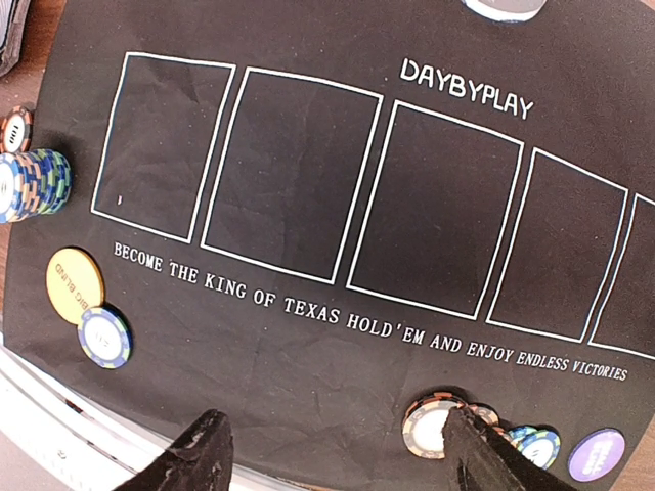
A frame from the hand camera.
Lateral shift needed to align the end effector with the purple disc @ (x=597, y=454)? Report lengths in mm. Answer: right by 188 mm
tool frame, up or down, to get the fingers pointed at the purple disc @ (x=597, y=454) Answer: down
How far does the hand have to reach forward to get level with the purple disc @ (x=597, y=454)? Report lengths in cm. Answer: around 3.0 cm
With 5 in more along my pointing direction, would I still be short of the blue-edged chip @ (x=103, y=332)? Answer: nope
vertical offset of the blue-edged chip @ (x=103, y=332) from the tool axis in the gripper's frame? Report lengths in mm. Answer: down by 31 mm
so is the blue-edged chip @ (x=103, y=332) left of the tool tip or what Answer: yep
